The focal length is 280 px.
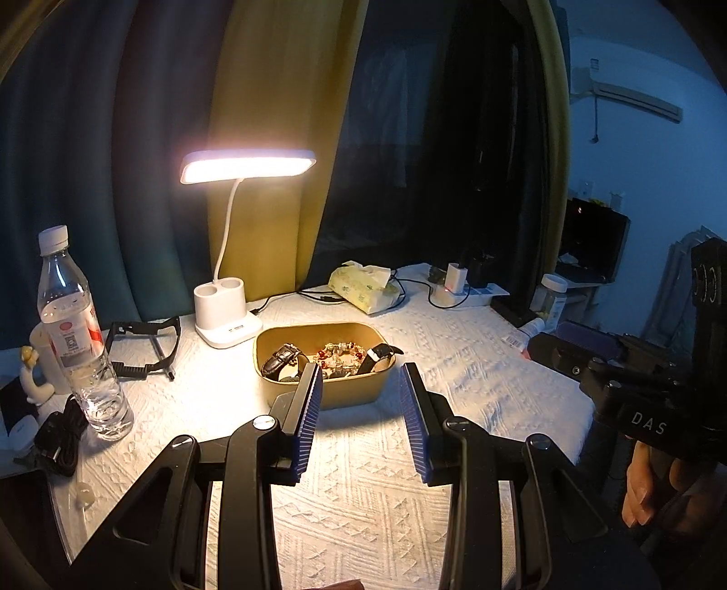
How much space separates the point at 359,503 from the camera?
7.99 inches

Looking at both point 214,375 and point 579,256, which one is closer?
point 214,375

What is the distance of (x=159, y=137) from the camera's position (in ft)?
0.939

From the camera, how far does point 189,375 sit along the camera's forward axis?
0.316m

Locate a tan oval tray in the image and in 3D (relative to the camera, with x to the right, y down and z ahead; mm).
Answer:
(345, 394), at (-17, 109, 301)

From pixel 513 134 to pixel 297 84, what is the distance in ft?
3.131

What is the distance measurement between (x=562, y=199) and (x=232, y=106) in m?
1.084

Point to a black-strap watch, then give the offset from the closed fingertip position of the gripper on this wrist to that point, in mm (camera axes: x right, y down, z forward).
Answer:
(379, 356), offset (21, 30, 165)

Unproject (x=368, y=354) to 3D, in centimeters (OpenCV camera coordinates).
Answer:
(0.9, 6.3, 30.1)

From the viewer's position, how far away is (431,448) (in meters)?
0.072

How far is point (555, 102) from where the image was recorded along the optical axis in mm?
682

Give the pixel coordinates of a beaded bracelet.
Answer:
[338,353]

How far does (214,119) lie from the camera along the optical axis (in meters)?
0.334

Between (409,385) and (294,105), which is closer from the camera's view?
(409,385)

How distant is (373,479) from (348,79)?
0.580 metres

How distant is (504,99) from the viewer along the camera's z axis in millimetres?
844

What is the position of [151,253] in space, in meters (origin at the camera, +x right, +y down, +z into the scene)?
(-0.340, -0.072, 0.361)

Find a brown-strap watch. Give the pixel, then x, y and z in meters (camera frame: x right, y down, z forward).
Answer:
(282, 359), at (-0.082, 0.066, 0.282)

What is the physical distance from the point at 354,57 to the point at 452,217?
0.774 m

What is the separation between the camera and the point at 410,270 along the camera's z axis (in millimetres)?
776

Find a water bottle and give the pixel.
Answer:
(77, 336)

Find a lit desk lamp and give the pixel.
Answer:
[226, 317]

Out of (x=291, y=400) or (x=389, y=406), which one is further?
(x=389, y=406)
